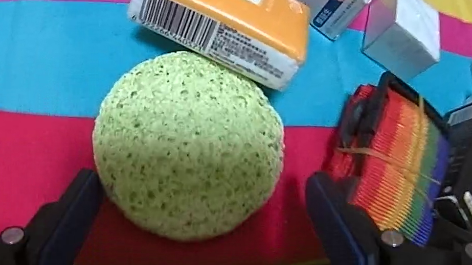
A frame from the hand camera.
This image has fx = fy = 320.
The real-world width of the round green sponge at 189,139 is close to 7.6 centimetres.
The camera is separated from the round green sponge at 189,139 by 12.2 centimetres.
